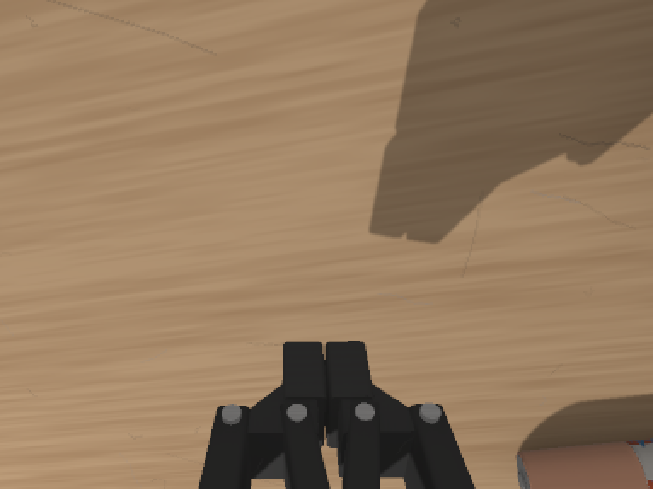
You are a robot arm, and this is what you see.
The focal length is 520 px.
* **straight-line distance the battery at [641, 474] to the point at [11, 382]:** 226 millimeters.
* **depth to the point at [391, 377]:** 183 millimeters.
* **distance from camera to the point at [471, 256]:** 160 millimeters.
